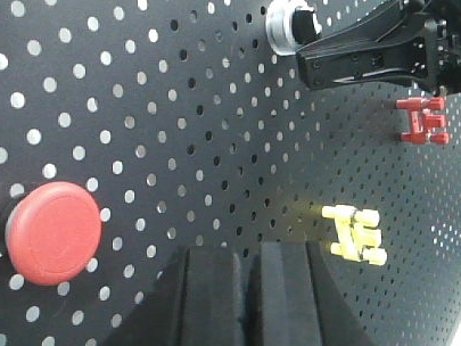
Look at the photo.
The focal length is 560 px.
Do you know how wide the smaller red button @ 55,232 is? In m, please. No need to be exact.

0.04 m or so.

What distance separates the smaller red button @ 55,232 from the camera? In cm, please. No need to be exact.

Roughly 22 cm.

